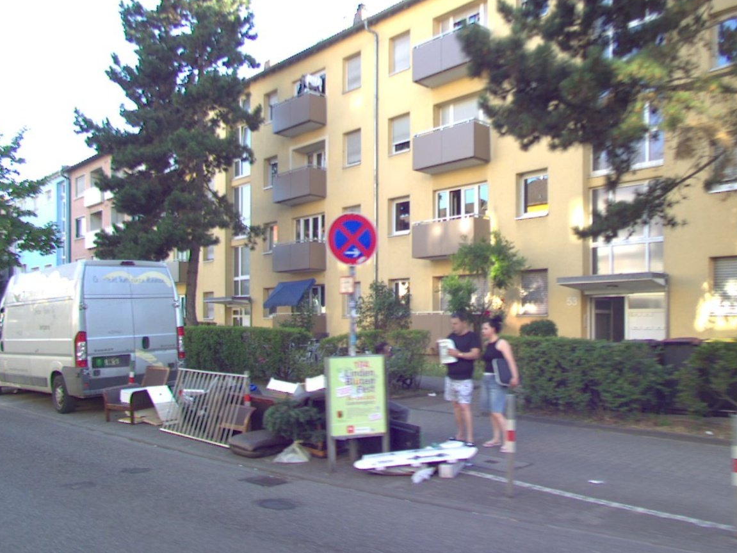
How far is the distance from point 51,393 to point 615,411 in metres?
9.86

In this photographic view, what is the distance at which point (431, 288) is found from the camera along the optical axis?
20649mm

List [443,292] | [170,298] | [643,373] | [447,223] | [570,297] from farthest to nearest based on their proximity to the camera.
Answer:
1. [443,292]
2. [447,223]
3. [570,297]
4. [170,298]
5. [643,373]

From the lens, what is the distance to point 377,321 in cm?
2234

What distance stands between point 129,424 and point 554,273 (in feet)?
38.1

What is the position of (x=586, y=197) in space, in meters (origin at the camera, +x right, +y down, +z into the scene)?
(5.88, -2.07, 17.05)

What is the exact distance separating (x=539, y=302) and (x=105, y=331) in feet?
37.5

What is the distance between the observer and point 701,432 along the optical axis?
25.5 feet

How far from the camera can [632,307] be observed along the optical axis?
18.8 meters

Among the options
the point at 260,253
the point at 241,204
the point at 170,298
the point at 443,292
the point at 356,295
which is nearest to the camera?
the point at 170,298

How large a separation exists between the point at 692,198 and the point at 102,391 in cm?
1315

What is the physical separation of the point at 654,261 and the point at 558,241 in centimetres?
262

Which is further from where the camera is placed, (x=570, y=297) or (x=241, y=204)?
(x=241, y=204)

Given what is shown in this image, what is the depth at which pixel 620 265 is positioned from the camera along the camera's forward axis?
54.1 feet

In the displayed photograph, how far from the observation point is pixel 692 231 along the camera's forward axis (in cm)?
1469

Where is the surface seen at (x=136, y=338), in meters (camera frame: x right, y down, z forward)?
(-4.24, 1.10, 11.95)

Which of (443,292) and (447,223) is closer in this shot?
(447,223)

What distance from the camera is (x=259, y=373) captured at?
15018 millimetres

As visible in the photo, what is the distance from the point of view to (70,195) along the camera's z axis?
47021 mm

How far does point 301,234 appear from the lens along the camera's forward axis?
86.7 feet

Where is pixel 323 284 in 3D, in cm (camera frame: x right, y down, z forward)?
(-172, 32, 2503)

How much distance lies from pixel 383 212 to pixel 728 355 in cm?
1586

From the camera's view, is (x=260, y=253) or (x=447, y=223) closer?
(x=447, y=223)
